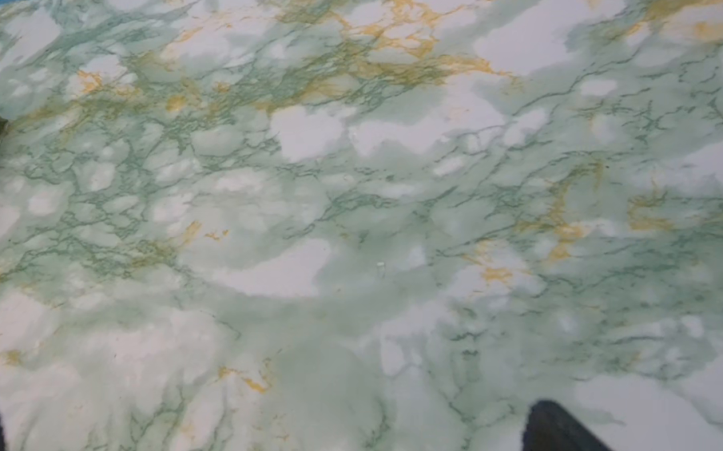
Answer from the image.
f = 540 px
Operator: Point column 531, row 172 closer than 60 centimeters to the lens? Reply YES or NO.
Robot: YES.
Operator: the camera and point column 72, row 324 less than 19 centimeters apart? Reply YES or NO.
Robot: NO.
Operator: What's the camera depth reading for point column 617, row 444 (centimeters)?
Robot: 23.8 centimeters.
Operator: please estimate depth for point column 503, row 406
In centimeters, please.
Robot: 24.7 centimeters.
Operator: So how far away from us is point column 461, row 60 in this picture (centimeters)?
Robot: 33.3 centimeters.
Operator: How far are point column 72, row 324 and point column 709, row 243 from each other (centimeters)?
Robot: 30.9 centimeters.
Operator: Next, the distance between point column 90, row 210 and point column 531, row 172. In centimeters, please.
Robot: 25.7 centimeters.
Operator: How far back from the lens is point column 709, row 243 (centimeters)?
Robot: 26.7 centimeters.
